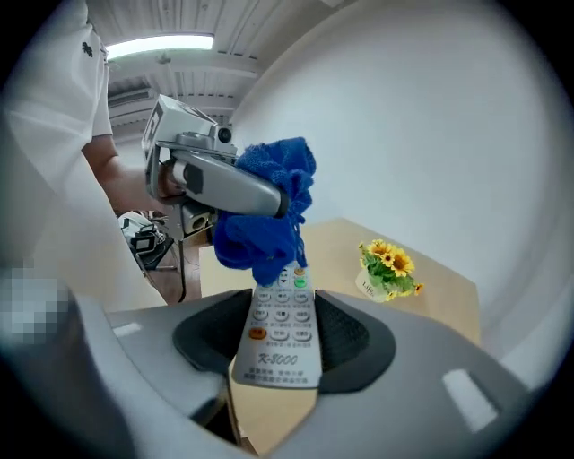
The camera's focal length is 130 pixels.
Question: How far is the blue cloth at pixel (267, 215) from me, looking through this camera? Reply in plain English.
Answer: 0.08 m, roughly.

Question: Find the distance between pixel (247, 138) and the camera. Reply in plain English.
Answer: Pixel (247, 138) sits about 2.34 m away.

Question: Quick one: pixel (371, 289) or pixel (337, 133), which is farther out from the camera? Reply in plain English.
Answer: I'd go with pixel (337, 133).

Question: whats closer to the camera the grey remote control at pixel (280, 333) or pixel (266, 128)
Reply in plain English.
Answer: the grey remote control at pixel (280, 333)

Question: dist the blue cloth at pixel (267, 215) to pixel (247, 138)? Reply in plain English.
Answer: Approximately 2.96 m.

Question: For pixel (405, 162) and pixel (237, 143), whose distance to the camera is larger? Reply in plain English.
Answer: Pixel (237, 143), by depth.

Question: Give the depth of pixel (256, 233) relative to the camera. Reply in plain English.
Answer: I'd estimate 0.09 m.

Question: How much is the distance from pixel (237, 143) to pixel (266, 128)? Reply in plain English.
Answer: It comes to 1.68 m.

